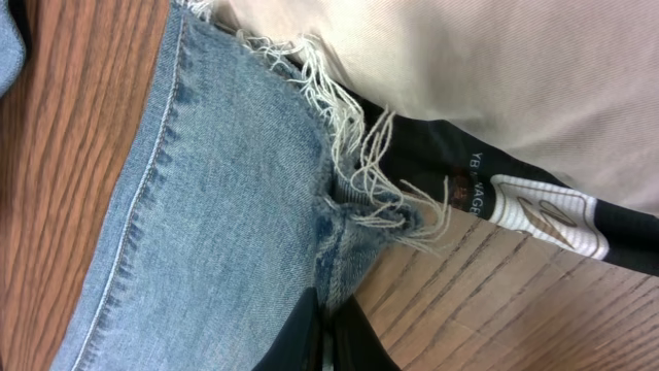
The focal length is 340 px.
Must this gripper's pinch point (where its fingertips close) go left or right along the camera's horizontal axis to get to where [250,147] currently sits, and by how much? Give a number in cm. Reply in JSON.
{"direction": "left", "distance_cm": 3.2}

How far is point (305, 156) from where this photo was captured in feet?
0.43

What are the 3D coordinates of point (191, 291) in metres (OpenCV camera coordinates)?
(-0.075, 0.059, 0.184)

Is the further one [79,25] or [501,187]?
[79,25]

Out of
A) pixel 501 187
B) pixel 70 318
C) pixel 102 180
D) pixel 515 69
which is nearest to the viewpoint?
pixel 515 69

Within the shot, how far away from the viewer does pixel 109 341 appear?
22.1 centimetres

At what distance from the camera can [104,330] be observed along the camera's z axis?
0.22 m

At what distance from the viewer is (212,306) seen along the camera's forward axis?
18.2 centimetres

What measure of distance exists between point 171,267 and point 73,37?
119mm

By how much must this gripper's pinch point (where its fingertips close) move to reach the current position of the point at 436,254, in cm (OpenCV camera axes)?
(4.5, -0.6, 4.2)

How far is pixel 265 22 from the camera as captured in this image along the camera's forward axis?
11.4 centimetres

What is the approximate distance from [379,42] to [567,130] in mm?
49

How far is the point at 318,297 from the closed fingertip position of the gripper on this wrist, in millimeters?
12

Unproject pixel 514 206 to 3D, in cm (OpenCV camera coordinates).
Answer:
(6.2, 0.7, 11.0)

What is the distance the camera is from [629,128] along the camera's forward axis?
0.07 metres

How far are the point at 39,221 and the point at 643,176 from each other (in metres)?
0.28

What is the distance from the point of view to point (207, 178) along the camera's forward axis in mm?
156

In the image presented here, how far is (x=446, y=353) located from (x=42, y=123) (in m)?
0.23

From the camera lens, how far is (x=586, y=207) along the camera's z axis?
0.11m

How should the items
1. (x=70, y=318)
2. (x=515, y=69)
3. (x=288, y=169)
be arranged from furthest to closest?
(x=70, y=318) → (x=288, y=169) → (x=515, y=69)

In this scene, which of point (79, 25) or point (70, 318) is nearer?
point (79, 25)

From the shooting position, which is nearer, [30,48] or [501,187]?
[501,187]

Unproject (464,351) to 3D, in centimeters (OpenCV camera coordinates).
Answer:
(6.3, 7.6, 15.0)

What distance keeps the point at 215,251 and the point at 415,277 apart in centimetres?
9.8

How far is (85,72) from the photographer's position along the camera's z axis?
0.15 m

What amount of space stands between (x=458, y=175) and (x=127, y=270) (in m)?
0.19

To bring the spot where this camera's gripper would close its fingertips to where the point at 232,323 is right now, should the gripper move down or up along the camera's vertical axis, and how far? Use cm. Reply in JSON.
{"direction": "down", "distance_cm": 4.1}
